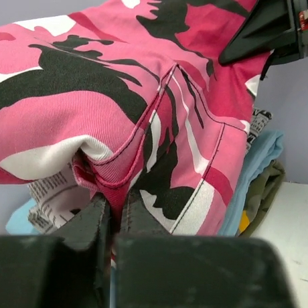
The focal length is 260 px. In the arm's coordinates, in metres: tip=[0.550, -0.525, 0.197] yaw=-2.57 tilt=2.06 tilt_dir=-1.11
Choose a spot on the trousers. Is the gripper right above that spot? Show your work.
Trousers: pixel (121, 127)
Going straight down, the gripper lands at: (121, 192)
Offset right in the image ~ 0.009 m
Offset up in the image ~ -0.013 m, after correcting for the viewing angle (in raw pixels, the point is above the landing spot)
Image right, in the arm's axes = (cos(yaw), sin(yaw)) = (cos(-2.57), sin(-2.57)) = (-0.841, -0.541)
Image up, in the arm's axes = (-sin(yaw), cos(yaw)) = (0.541, -0.841)
Move = offset right * image right + offset up * image up = 0.009 * (-0.841, -0.541) + (-0.013) * (0.541, -0.841) = (-0.015, 0.006) m
New position = tip + move = (0.550, -0.525) + (-0.015, 0.006) = (0.535, -0.519) m
Distance to move = sqrt((-0.015)**2 + 0.006**2) = 0.016 m
Lined up (within 0.02 m)? 0.016 < 0.02, so yes
